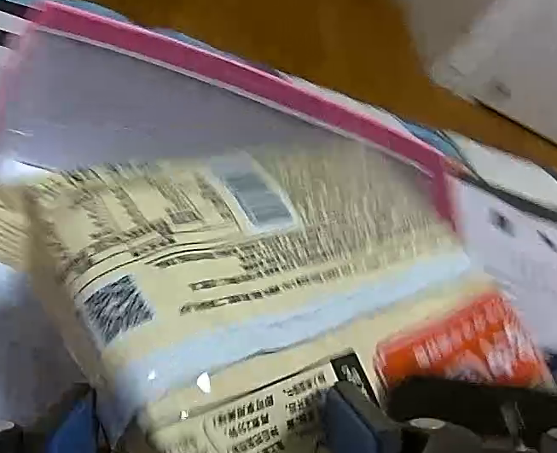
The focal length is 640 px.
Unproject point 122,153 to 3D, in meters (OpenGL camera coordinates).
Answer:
(-0.073, 0.035, -0.295)

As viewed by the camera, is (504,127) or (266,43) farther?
(504,127)

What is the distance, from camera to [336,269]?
152mm

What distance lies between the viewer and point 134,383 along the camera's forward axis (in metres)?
0.117

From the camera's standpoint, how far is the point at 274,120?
280 mm

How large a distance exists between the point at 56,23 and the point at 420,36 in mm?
1337

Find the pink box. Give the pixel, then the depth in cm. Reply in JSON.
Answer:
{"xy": [198, 57], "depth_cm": 25.5}

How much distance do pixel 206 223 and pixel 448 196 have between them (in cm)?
18.4

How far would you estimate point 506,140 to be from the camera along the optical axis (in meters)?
1.448

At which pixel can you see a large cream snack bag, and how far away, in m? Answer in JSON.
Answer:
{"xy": [240, 266], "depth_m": 0.139}

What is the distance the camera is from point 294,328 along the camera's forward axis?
13.8cm

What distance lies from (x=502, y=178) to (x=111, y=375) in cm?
48.7

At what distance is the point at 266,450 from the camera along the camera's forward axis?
0.125 metres

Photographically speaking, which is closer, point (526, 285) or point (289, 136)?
point (289, 136)

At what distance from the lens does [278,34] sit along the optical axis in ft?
3.992

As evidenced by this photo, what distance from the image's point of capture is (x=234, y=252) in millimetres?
140

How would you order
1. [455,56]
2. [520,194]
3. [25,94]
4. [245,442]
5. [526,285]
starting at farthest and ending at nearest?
[455,56]
[520,194]
[526,285]
[25,94]
[245,442]

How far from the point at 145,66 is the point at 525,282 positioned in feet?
1.084

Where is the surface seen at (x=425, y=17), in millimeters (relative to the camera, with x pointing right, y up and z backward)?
(357, 495, -1444)
